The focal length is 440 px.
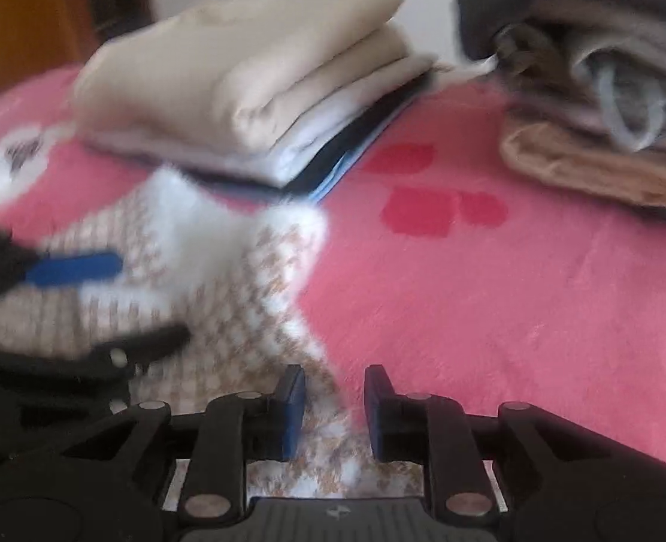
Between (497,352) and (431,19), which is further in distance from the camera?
(431,19)

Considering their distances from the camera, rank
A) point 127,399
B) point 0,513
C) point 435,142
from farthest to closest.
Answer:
point 435,142, point 127,399, point 0,513

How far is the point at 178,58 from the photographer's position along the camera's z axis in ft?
0.87

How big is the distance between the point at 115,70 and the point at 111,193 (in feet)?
0.32

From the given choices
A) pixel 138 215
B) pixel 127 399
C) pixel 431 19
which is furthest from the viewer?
pixel 431 19

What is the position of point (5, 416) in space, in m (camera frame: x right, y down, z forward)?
(-0.102, 0.045, 0.105)

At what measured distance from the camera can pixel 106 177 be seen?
0.33 meters

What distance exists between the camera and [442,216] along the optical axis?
0.24 m

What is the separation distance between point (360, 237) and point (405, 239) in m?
0.02

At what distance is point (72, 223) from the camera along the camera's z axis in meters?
0.29

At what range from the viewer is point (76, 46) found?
72.94 inches

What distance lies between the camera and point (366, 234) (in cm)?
23.6

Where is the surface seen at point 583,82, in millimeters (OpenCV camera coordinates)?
(113, -85, 166)

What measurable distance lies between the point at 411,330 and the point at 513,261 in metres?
0.07

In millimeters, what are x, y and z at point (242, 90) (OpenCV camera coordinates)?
(-51, -100, 231)

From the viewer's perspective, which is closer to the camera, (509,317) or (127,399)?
(127,399)

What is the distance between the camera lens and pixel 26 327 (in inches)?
7.77

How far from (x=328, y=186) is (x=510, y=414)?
0.695 feet

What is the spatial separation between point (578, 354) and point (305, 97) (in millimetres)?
217

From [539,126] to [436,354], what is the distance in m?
0.13

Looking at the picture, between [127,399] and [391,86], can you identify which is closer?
[127,399]

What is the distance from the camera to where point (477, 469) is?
65mm

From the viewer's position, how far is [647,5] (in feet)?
0.41
